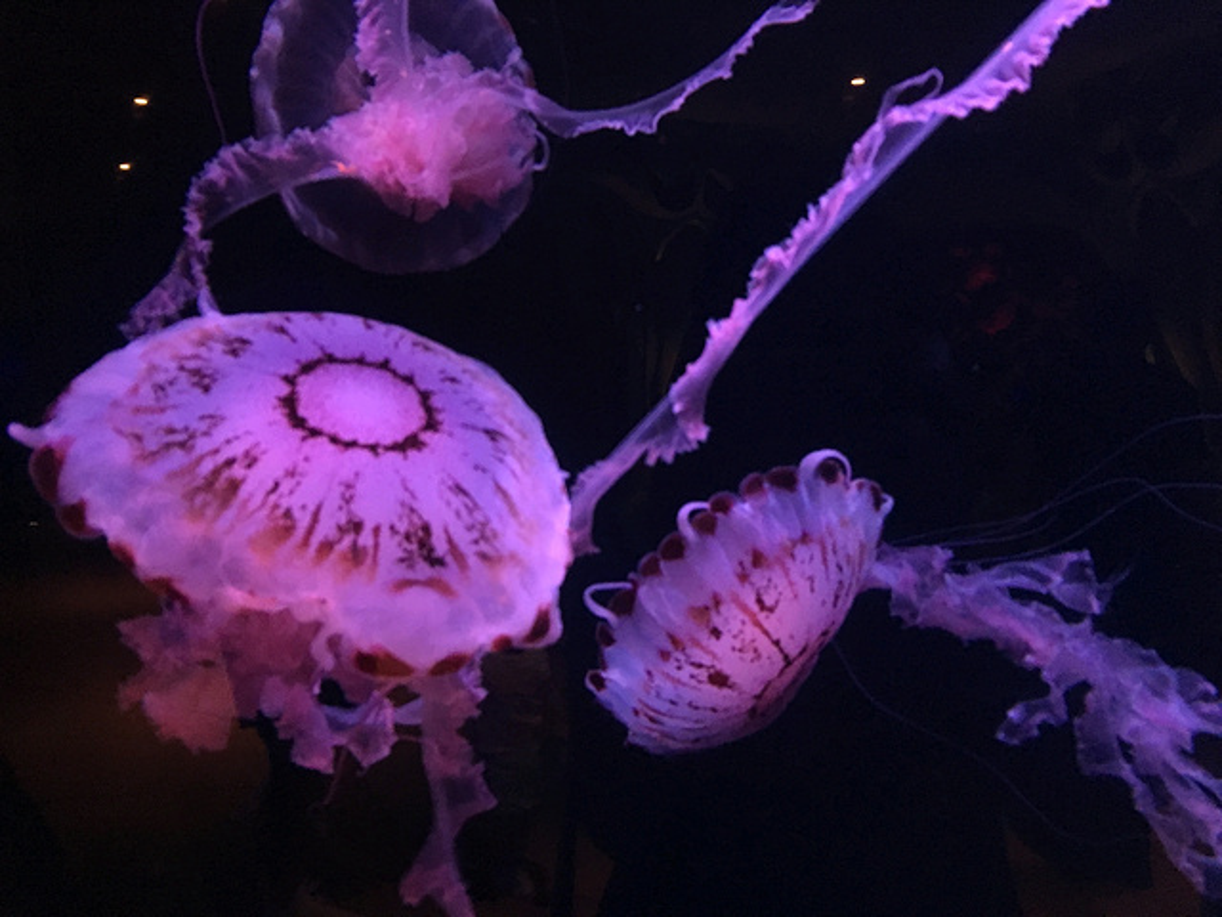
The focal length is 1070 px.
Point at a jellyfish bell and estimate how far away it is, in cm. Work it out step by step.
Location: (736, 604)
Edge pixels: (625, 723), (854, 482)
Apparent span = √((854 − 625)² + (723 − 482)²) = 332 px
Real span ≈ 13.0 cm
Distance from the camera = focal length × real span / apparent span = 1070 × 13.0 / 332 = 41.9 cm
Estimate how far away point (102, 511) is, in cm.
35.4
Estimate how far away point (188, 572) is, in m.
0.353
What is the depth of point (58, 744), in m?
0.384
